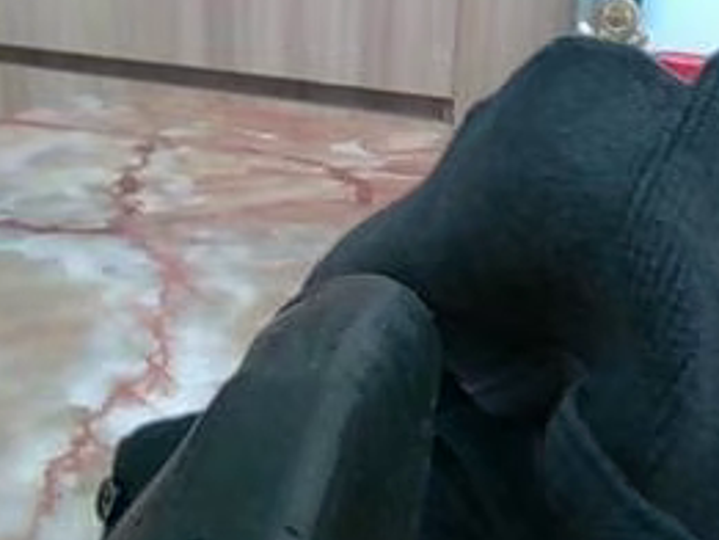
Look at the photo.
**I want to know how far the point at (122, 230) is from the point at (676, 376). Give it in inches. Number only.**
21.4

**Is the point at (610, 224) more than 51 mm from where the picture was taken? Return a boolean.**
true

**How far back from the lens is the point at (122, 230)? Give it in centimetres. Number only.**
63.0

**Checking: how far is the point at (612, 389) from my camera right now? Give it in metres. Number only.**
0.116

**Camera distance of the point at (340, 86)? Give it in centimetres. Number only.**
109.1

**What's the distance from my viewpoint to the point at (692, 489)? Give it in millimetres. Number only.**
109

